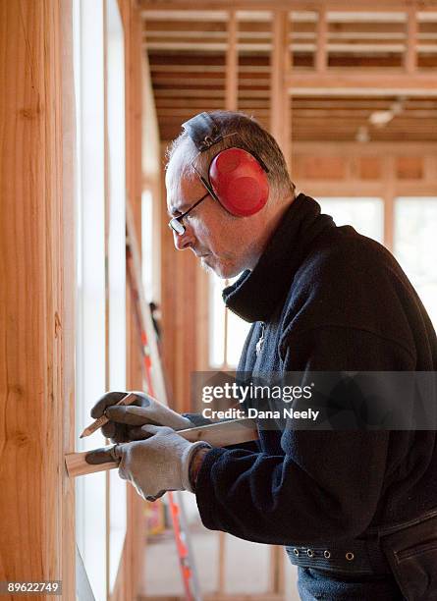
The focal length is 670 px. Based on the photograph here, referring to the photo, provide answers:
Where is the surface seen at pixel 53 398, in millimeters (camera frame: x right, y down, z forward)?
(-252, 150, 1022)

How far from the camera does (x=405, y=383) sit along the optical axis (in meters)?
1.09

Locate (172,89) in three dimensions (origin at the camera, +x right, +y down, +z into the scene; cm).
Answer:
(-33, -152, 482)

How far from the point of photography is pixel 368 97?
5398 mm

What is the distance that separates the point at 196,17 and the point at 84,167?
2009 millimetres

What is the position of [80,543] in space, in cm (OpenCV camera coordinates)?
(-38, 66, 183)

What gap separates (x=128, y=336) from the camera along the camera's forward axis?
2.48 meters

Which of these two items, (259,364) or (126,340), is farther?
(126,340)

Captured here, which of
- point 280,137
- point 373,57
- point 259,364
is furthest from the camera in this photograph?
point 373,57

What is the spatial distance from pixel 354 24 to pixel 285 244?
305 centimetres

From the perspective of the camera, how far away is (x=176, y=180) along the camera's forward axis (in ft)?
4.36

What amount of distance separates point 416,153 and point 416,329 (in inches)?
243

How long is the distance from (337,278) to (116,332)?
1389mm

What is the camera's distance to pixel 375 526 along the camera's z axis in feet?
3.89

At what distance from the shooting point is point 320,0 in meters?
3.31

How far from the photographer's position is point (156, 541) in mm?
4570

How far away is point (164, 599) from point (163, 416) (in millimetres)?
2507

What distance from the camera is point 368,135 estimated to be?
667 centimetres

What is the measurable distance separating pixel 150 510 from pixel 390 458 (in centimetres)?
393

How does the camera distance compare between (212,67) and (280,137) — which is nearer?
(280,137)

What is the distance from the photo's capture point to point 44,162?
96 cm

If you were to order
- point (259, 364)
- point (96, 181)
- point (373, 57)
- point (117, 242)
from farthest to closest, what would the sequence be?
point (373, 57) → point (117, 242) → point (96, 181) → point (259, 364)

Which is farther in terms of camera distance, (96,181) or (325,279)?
(96,181)
